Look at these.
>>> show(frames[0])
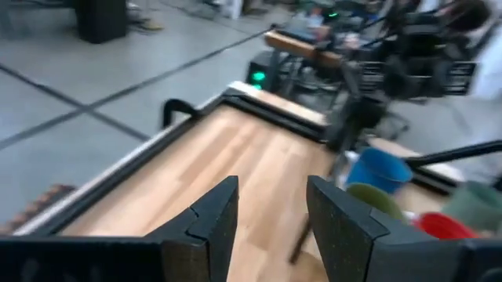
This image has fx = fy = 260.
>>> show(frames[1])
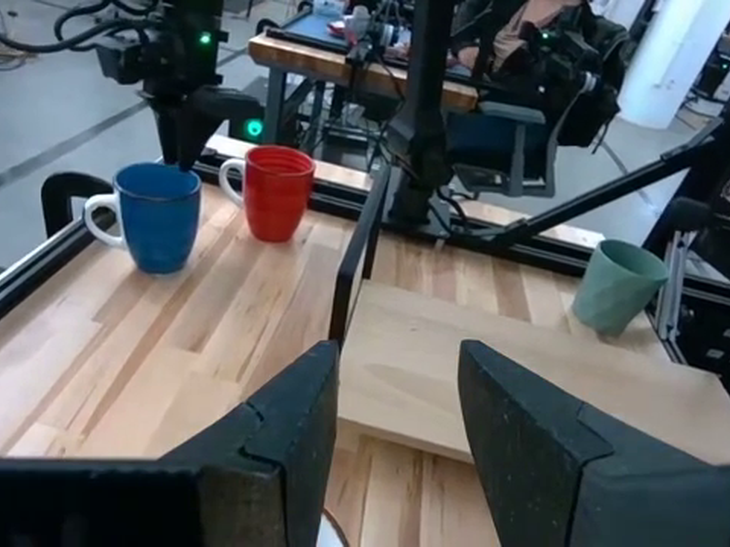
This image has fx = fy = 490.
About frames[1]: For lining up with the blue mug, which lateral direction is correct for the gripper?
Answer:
Left
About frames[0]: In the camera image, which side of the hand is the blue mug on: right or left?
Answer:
Right
